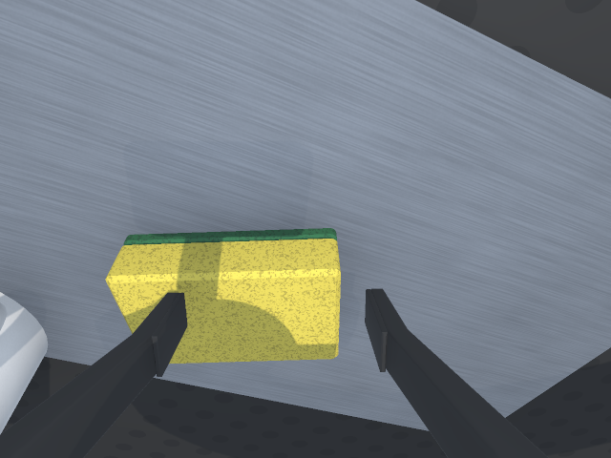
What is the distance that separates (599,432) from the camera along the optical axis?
1.018 ft

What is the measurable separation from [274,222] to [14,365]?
148 mm

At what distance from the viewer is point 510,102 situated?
14.2 centimetres

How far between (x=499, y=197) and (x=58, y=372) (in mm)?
267

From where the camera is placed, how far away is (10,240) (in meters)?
0.180

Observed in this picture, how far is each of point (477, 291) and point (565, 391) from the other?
0.134 metres

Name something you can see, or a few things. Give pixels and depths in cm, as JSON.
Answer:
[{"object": "sponge", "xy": [237, 291], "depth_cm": 16.1}]

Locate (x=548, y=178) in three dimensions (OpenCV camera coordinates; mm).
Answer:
(98, -20, 162)

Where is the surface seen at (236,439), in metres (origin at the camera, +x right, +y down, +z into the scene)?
(-0.053, 0.161, 0.310)

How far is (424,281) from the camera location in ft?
0.655

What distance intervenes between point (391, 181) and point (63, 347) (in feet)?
0.672

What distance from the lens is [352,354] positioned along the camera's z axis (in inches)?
9.37

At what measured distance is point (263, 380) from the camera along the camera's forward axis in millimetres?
255

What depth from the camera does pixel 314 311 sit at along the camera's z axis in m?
0.169

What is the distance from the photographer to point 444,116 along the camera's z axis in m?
0.145

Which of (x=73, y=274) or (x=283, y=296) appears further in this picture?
(x=73, y=274)

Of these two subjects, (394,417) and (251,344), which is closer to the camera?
(251,344)

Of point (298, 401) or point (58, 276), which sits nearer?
point (58, 276)
